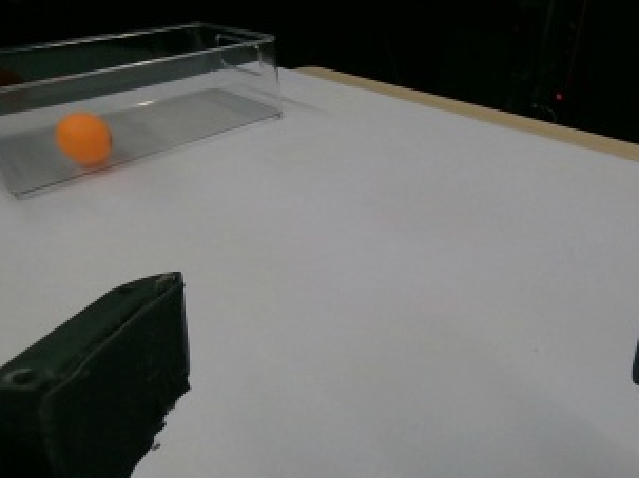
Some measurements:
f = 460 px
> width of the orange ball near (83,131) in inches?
My estimate is 1.7 inches.
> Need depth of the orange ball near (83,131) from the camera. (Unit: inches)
Somewhere near 13.9 inches.
